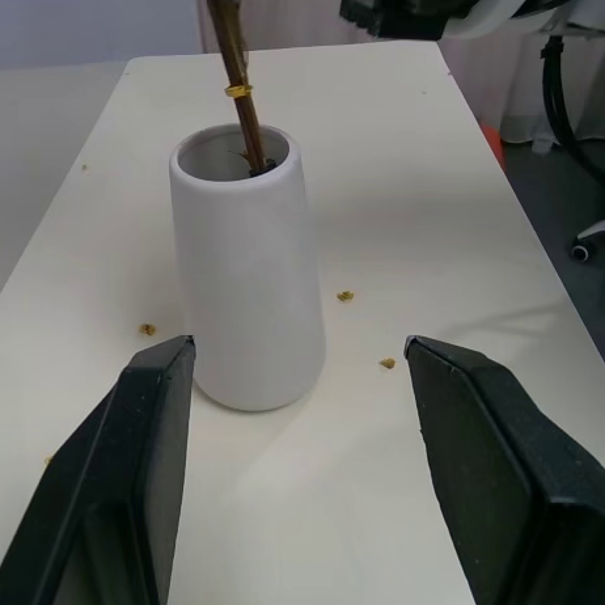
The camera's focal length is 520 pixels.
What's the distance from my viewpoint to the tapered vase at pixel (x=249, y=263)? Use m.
Roughly 0.202 m from the viewpoint.

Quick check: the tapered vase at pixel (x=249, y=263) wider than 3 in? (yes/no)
No.

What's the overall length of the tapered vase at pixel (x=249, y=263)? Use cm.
Roughly 13.0 cm.

